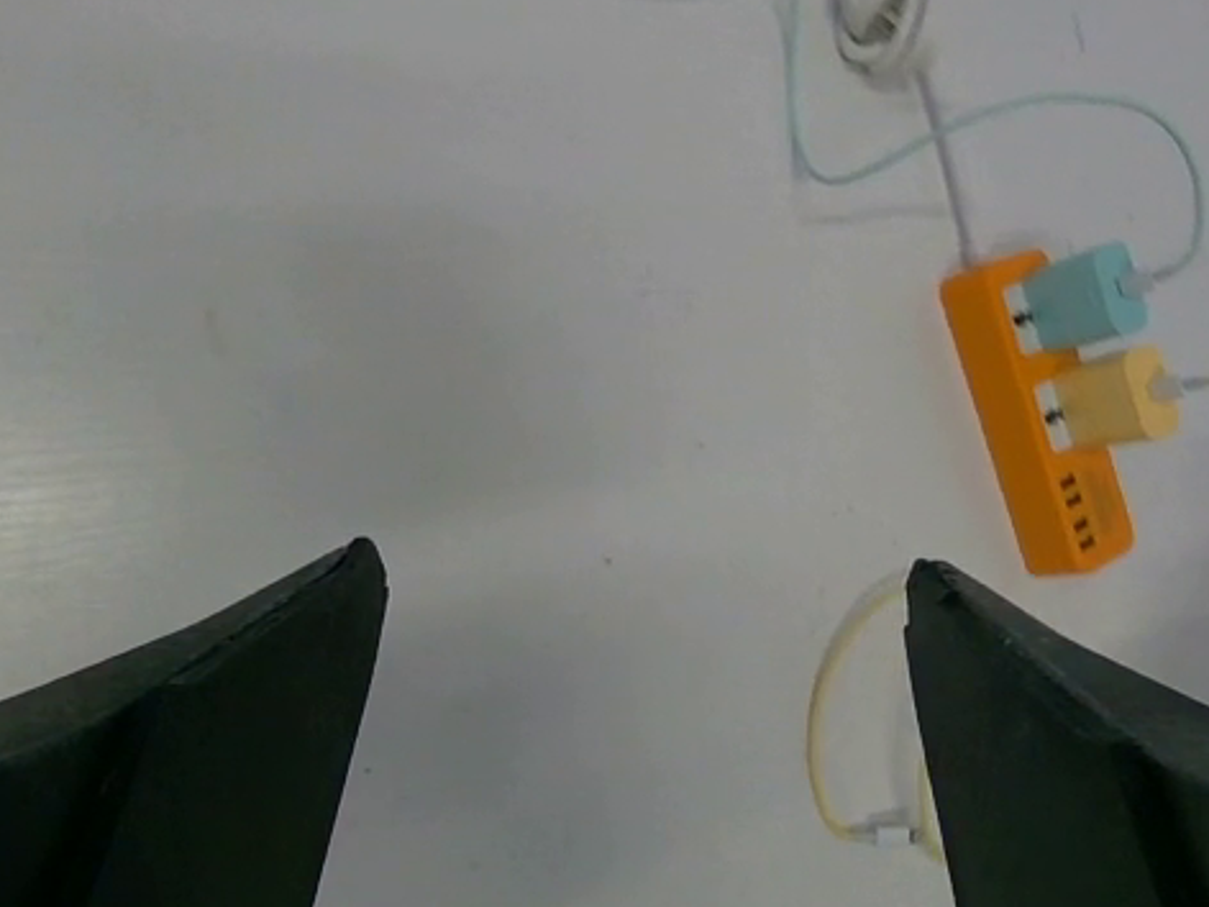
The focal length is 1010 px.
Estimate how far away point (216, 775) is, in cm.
9.8
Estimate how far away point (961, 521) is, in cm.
48.8
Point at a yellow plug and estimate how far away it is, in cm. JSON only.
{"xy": [1105, 400], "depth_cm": 46.5}
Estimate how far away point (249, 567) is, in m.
0.33
